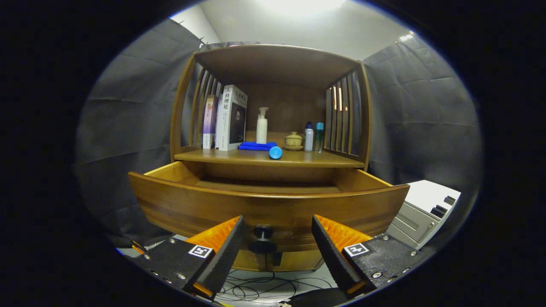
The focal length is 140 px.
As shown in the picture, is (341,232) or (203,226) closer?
(341,232)

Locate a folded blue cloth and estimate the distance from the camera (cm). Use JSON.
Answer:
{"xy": [257, 146], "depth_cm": 51.4}

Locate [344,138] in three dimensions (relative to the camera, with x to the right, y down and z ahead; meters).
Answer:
(0.248, -0.086, 0.470)

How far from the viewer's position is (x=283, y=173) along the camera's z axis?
49.3 cm

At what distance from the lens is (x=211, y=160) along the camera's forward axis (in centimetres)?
32.0

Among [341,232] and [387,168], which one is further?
[387,168]

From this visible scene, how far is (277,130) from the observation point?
0.659 meters

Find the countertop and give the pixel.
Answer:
[307,158]

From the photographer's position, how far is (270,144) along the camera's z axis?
0.563m

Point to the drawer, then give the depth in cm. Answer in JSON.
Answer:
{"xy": [268, 204], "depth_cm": 14.5}

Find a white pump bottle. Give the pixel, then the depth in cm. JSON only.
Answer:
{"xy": [262, 125], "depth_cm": 54.5}

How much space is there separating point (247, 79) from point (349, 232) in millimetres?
698

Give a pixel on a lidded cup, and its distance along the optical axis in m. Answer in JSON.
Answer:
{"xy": [294, 140], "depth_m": 0.549}

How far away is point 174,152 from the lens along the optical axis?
1.004 ft

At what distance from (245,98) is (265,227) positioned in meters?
0.583

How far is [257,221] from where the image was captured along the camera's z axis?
0.149 meters

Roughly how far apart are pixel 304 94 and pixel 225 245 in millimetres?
731

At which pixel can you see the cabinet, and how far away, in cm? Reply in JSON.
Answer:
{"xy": [273, 64], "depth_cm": 39.4}

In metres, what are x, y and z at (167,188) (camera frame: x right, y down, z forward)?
(-0.146, 0.045, 0.139)

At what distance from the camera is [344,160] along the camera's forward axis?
376 millimetres

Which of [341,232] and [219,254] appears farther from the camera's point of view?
[341,232]

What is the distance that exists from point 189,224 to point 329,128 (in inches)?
26.41

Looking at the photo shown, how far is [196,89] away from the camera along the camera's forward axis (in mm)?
364
